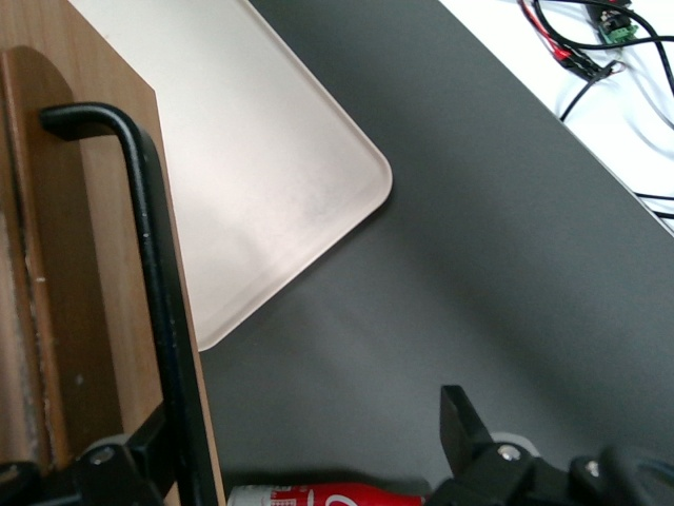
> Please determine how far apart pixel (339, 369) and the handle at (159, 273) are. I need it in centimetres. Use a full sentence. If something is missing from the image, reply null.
The distance from pixel (339, 369) to the handle at (159, 273) is 29.2cm.
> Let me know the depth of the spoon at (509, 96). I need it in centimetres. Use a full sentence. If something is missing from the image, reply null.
null
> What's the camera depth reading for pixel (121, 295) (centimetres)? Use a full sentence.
From the viewpoint of this photo, pixel (121, 295) is 15.3cm away.
